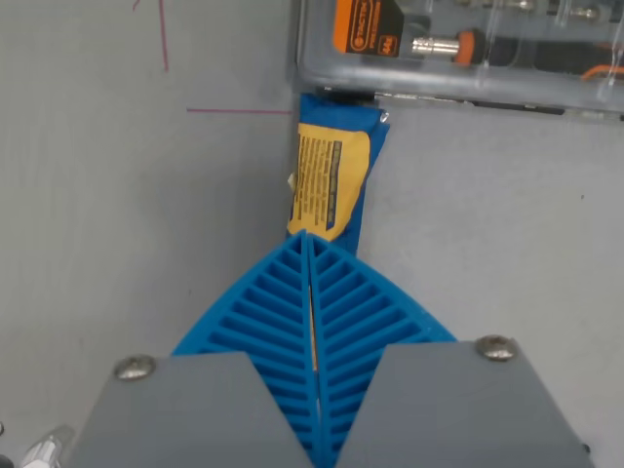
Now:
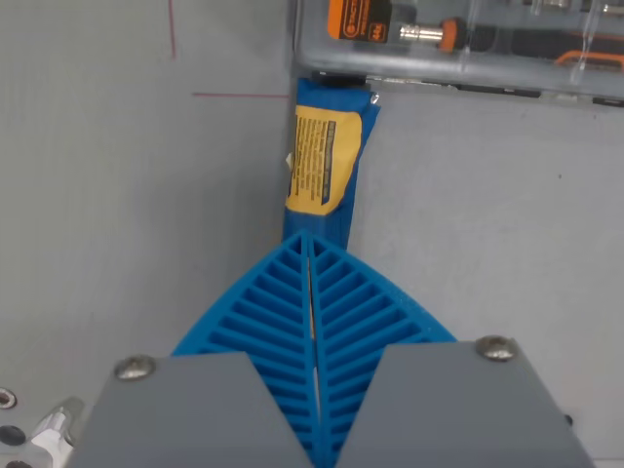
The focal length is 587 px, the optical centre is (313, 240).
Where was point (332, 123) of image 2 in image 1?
[338, 143]
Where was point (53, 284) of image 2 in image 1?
[40, 309]
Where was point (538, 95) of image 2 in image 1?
[562, 112]
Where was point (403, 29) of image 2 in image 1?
[415, 42]
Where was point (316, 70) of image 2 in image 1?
[320, 85]
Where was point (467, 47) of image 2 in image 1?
[486, 61]
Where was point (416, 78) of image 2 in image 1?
[429, 94]
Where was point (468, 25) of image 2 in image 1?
[487, 37]
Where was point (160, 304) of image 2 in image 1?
[154, 330]
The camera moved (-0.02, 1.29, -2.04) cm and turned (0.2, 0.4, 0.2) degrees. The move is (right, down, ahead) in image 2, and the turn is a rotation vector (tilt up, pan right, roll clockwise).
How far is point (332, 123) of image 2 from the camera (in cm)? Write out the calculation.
Same point in image 1: (338, 143)
Lens distortion: small
Without the rotation = (338, 143) rotated by (-0.2, -0.4, -0.2) degrees = (334, 145)
Shift in y = 145 - 123 = 22 px
Pixels from centre = 145 - 240 = -95 px
Depth = (focal length * move down - pixels from centre * move ahead) / shift = (587 * 1.29 - (-95) * (-2.04)) / 22 = (757.23 - 193.8) / 22 = 563.43 / 22 = 25.6 cm
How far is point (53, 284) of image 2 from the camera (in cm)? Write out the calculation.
Same point in image 1: (40, 309)
Lens distortion: small
Without the rotation = (40, 309) rotated by (-0.2, -0.4, -0.2) degrees = (35, 312)
Shift in y = 312 - 284 = 28 px
Pixels from centre = 312 - 240 = 72 px
Depth = (focal length * move down - pixels from centre * move ahead) / shift = (587 * 1.29 - 72 * (-2.04)) / 28 = (757.23 - (-146.88)) / 28 = 904.11 / 28 = 32.3 cm
